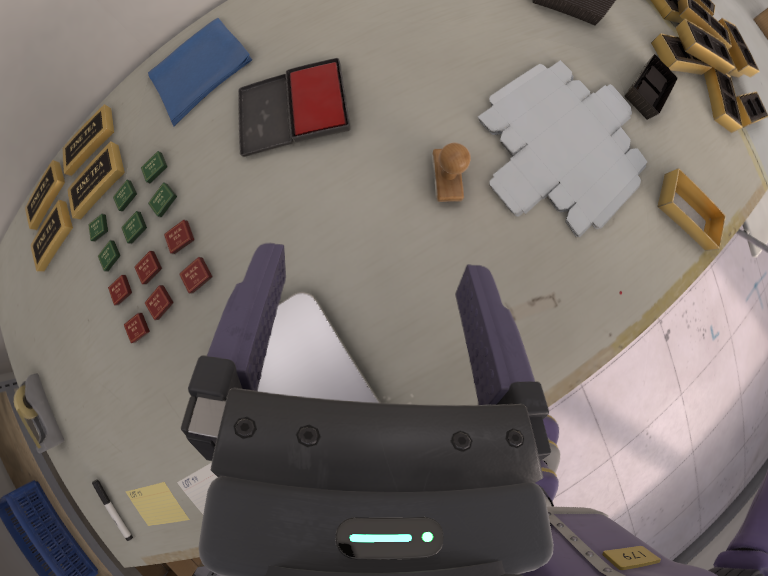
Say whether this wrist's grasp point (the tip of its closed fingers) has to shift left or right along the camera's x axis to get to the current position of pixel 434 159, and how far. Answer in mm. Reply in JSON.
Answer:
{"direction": "right", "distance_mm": 60}

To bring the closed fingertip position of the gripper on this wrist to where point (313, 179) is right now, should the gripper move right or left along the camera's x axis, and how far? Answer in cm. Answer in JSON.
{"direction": "left", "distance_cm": 8.0}

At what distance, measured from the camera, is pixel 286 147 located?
15.18 inches

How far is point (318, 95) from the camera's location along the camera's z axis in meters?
0.369

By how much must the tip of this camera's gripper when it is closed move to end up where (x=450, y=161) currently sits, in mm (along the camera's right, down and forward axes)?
(67, -114, 174)

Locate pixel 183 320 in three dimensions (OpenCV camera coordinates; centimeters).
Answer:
(-26.5, 4.3, 39.3)

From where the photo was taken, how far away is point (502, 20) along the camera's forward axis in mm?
371

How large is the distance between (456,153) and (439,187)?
0.063m

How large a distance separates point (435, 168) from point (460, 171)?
55mm

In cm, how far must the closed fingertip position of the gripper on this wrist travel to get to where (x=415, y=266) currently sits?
25.2

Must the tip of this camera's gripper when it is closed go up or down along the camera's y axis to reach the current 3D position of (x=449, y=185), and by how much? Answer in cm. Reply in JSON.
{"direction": "up", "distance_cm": 10.6}

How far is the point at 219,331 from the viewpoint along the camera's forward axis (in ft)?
0.286

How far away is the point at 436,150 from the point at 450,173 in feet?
0.192

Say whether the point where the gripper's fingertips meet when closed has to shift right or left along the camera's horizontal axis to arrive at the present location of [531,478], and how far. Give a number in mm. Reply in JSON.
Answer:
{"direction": "right", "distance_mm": 35}

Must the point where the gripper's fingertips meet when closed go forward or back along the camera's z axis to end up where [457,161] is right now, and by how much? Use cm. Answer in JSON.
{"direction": "forward", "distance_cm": 17.2}

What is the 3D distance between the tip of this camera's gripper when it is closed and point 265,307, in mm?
47

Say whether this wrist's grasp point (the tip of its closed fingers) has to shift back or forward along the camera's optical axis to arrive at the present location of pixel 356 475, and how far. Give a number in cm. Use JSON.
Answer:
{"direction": "back", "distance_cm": 7.3}

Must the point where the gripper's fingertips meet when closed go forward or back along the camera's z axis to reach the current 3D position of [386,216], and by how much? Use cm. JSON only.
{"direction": "forward", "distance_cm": 25.0}

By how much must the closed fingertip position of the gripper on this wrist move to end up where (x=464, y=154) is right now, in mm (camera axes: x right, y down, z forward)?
(81, -121, 172)

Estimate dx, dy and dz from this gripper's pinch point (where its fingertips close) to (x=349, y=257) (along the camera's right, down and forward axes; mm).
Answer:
(-36, -28, 252)
